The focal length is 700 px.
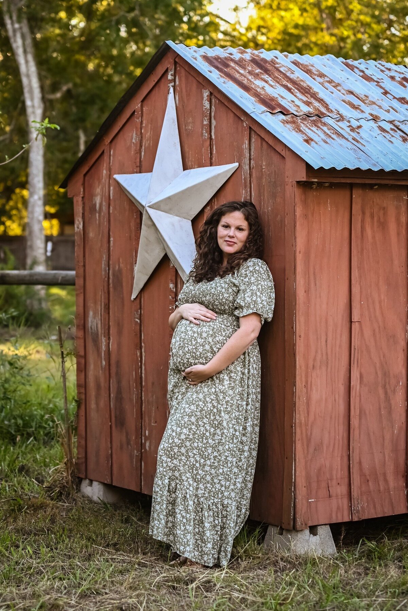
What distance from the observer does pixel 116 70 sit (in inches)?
742

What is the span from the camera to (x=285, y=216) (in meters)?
4.06

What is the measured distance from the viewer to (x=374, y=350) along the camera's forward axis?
4.32 metres

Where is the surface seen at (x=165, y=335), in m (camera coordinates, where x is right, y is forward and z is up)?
(-0.27, 4.91, -0.21)

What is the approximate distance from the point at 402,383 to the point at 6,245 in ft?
60.8

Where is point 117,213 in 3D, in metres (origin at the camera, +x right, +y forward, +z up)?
(-0.65, 5.28, 0.70)

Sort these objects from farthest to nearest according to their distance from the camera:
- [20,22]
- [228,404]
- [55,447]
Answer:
1. [20,22]
2. [55,447]
3. [228,404]

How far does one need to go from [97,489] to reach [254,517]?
5.53ft

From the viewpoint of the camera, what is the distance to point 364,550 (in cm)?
433

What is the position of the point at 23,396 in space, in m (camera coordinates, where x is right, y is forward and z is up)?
(-1.88, 7.31, -0.94)

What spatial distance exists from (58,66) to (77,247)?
15.9 m

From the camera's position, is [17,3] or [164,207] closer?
[164,207]

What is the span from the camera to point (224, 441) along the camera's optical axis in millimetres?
4105

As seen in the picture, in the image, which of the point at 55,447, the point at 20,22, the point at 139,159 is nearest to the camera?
the point at 139,159

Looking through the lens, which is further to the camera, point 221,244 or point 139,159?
point 139,159

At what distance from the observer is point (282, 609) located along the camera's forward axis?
11.3ft

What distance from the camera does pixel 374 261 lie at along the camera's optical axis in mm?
4293

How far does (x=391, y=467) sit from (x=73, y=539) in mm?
2100

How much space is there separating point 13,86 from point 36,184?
5.74 metres

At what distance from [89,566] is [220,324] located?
1.63 metres

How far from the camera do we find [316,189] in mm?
4070

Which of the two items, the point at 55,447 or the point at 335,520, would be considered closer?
the point at 335,520

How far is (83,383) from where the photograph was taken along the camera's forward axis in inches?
223
